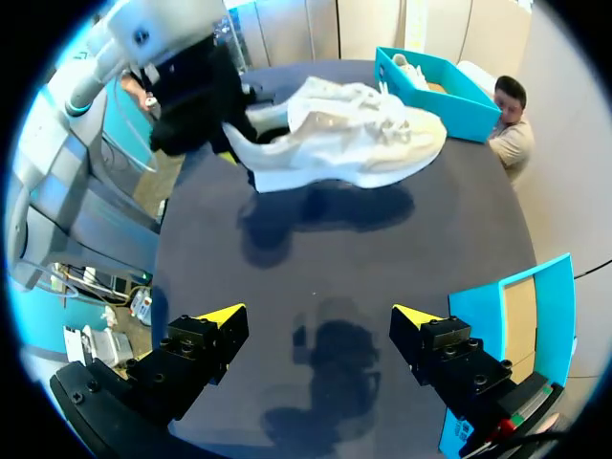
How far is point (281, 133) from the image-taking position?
0.755 feet

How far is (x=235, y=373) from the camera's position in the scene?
28.3 cm

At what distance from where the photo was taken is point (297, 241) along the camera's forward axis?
36.5cm

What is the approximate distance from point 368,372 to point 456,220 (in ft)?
1.116

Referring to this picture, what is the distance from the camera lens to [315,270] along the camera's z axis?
34.4 centimetres

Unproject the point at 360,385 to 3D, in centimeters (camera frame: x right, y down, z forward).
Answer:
(7.0, 25.3, 26.4)

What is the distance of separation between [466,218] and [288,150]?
0.383 m

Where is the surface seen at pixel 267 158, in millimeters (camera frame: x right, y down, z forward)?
(-61, -90, 219)

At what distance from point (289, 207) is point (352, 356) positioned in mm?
299

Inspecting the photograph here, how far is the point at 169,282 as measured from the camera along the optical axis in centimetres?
35.5

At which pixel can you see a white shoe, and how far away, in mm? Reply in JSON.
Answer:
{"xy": [354, 134], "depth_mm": 204}

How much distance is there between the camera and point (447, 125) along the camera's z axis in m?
0.399

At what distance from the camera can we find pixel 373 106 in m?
0.202

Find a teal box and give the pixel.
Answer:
[435,77]

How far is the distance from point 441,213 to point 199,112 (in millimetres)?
426

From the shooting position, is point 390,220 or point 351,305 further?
point 390,220

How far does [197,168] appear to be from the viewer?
467 mm

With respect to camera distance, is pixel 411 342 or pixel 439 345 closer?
pixel 439 345

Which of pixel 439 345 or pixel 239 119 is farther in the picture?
pixel 239 119
